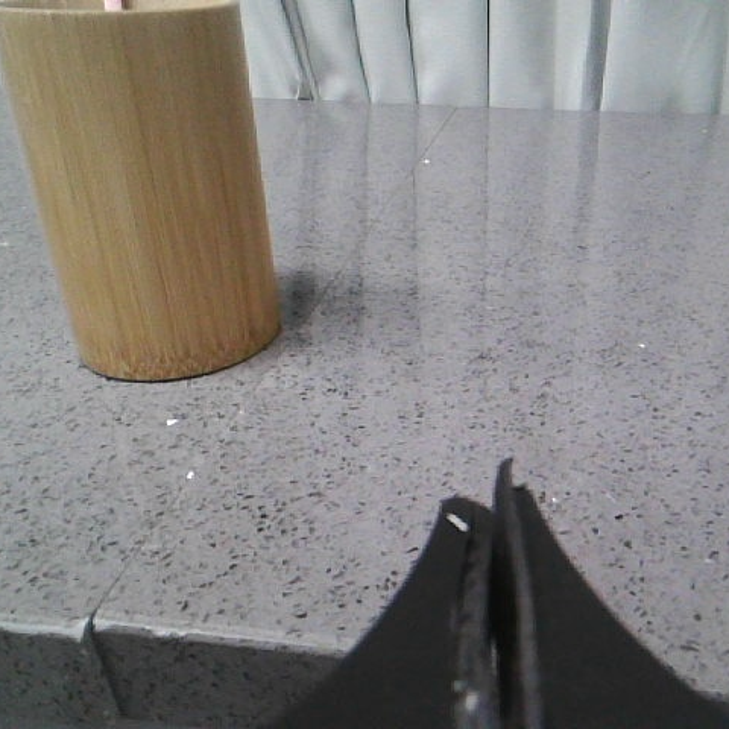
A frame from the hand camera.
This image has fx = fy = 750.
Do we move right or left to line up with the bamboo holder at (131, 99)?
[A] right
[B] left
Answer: [B]
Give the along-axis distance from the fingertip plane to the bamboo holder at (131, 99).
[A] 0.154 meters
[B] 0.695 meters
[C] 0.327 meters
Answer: [A]
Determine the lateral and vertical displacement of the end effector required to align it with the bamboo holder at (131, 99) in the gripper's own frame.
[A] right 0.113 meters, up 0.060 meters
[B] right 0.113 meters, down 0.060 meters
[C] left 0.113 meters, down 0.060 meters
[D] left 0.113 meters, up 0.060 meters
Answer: [D]
